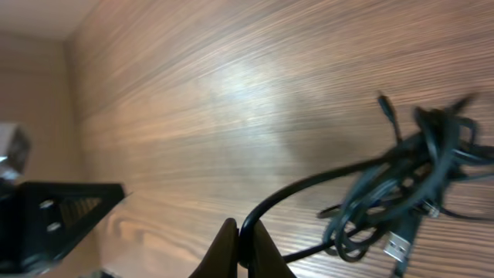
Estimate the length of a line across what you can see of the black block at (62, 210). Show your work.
Real size ~ 6.3 cm
Edge pixels: (62, 183), (62, 259)
Size in the image = 259 - 183 = 76 px
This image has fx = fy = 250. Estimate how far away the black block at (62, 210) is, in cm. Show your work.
Depth = focal length * real size / size in the image = 250 * 6.3 / 76 = 20.7 cm
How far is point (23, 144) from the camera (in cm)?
24.9
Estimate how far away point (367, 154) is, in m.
0.30
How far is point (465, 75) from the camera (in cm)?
23.6
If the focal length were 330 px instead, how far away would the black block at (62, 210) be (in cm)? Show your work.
Depth = focal length * real size / size in the image = 330 * 6.3 / 76 = 27.4 cm
